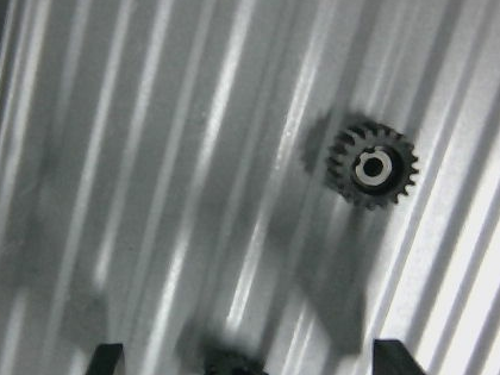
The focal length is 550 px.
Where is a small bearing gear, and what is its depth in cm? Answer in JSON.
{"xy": [372, 160], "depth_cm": 14.2}
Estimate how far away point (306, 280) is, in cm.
15.7
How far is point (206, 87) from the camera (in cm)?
14.6
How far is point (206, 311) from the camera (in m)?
0.159
